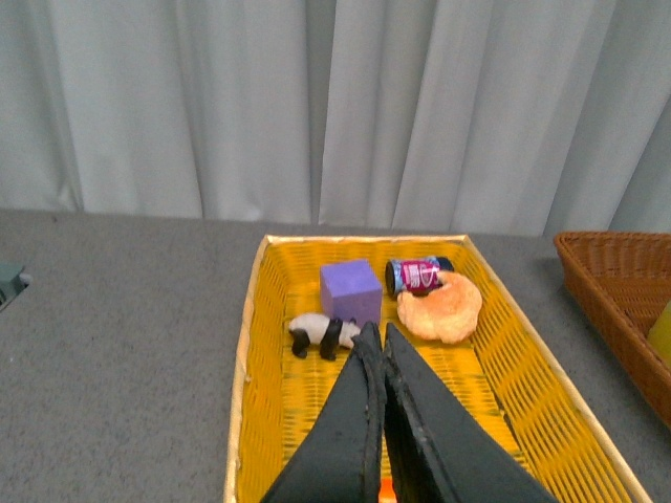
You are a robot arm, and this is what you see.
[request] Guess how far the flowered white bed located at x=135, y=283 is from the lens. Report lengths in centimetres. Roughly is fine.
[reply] I can't tell, because I don't see any flowered white bed.
